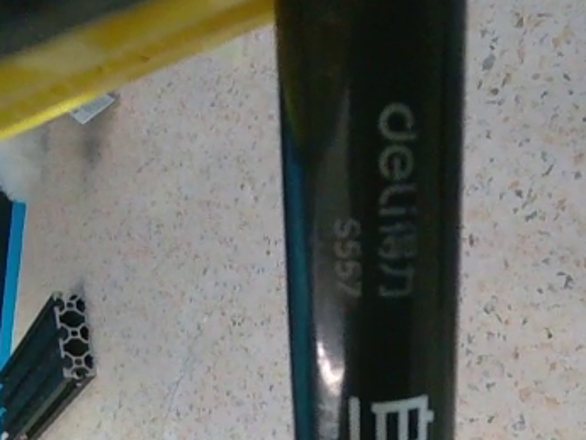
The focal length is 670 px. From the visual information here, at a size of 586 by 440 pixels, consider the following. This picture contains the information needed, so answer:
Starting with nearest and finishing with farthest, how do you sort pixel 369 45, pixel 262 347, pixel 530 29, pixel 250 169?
1. pixel 369 45
2. pixel 530 29
3. pixel 262 347
4. pixel 250 169

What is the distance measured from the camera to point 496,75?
0.201 m

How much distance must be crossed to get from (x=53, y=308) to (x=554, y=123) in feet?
1.186

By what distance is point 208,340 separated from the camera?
323mm

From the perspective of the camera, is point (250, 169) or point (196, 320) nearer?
point (250, 169)

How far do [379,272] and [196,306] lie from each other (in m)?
0.290

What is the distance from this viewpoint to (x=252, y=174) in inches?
12.05

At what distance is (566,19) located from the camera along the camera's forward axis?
18.4cm

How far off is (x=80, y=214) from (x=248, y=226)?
0.215 m

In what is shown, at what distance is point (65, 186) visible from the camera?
20.04 inches

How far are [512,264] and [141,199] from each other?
0.259m

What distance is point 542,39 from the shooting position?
7.45 inches

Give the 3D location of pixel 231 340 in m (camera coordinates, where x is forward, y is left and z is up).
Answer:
(0.306, 0.028, -0.055)

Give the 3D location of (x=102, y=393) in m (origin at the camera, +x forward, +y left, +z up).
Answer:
(0.422, 0.119, -0.109)

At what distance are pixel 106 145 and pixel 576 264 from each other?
346 millimetres

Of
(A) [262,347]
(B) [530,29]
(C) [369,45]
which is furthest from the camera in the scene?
(A) [262,347]

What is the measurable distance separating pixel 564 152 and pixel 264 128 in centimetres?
15.2

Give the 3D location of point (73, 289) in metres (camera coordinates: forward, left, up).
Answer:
(0.477, 0.151, -0.049)

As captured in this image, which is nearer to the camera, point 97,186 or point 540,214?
point 540,214

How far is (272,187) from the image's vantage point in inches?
11.51

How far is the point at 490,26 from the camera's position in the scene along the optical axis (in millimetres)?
205

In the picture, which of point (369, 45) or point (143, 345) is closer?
point (369, 45)

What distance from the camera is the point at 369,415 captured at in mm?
55
